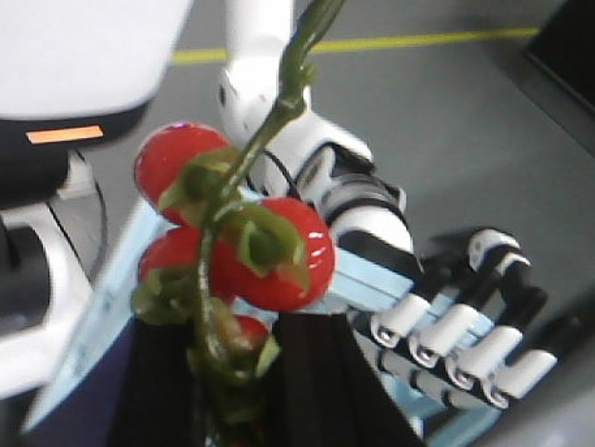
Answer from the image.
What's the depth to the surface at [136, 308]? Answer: approximately 11.3 cm
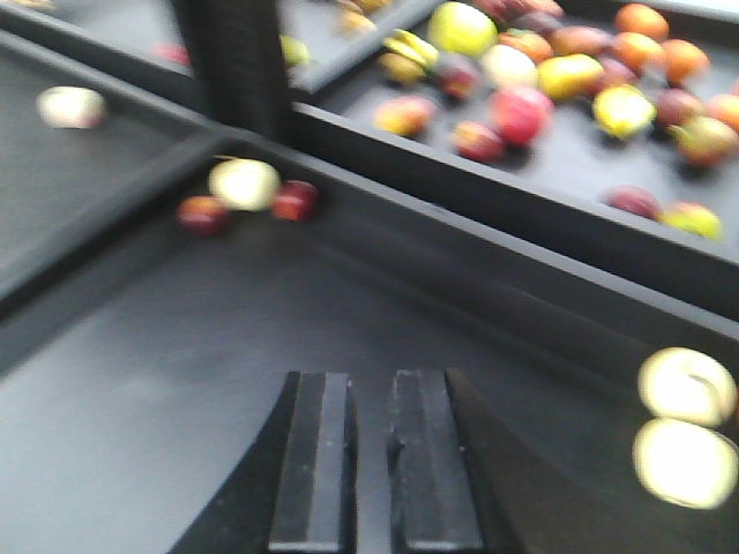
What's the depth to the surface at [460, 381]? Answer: approximately 13.9 cm
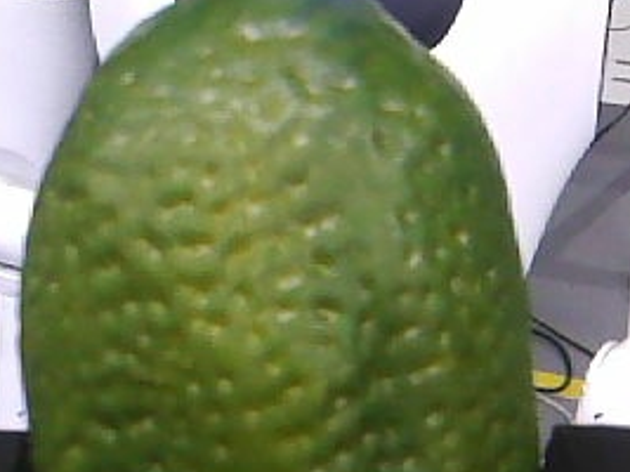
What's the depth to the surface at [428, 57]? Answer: approximately 11.8 cm
